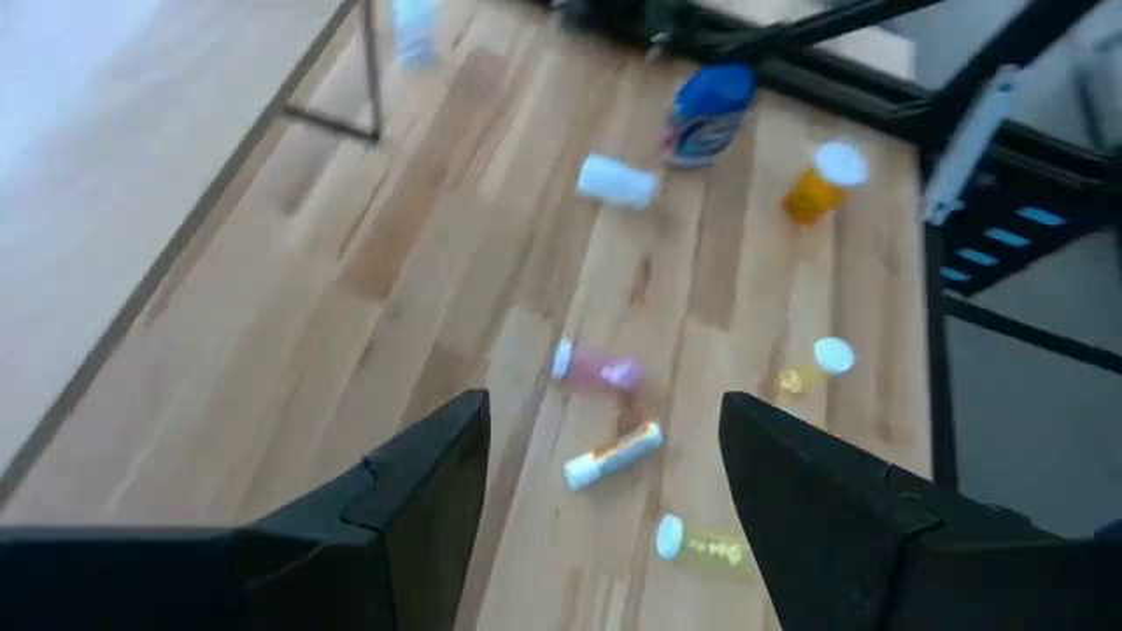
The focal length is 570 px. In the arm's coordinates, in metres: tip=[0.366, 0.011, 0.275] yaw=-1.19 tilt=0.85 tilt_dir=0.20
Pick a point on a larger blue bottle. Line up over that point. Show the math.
Larger blue bottle: at (719, 90)
Spot straight below the gripper: (495, 558)
Offset right in the picture ≈ 0.156 m
Offset up in the picture ≈ 0.347 m
Picture right, in the arm's axes = (cos(yaw), sin(yaw)) = (cos(-1.19), sin(-1.19)) = (0.372, -0.928)
Picture up, in the arm's axes = (-sin(yaw), cos(yaw)) = (0.928, 0.372)
Move = offset right · picture right + offset up · picture up = 0.156 · (0.372, -0.928) + 0.347 · (0.928, 0.372) = (0.380, -0.016) m
New position = tip + move = (0.366, 0.011) + (0.380, -0.016) = (0.746, -0.005) m
Length of the move = √(0.380² + (-0.016)²) = 0.380 m
Lined up already (within 0.02 m)? 0.380 ≥ 0.02, so no
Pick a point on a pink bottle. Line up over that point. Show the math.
Pink bottle: at (586, 368)
Spot straight below the gripper: (495, 558)
Offset right in the picture ≈ 0.060 m
Offset up in the picture ≈ 0.132 m
Picture right, in the arm's axes = (cos(yaw), sin(yaw)) = (cos(-1.19), sin(-1.19)) = (0.372, -0.928)
Picture up, in the arm's axes = (-sin(yaw), cos(yaw)) = (0.928, 0.372)
Move = offset right · picture right + offset up · picture up = 0.060 · (0.372, -0.928) + 0.132 · (0.928, 0.372) = (0.145, -0.007) m
New position = tip + move = (0.366, 0.011) + (0.145, -0.007) = (0.511, 0.004) m
Length of the move = √(0.145² + (-0.007)²) = 0.145 m
Lined up already (within 0.02 m)? 0.145 ≥ 0.02, so no
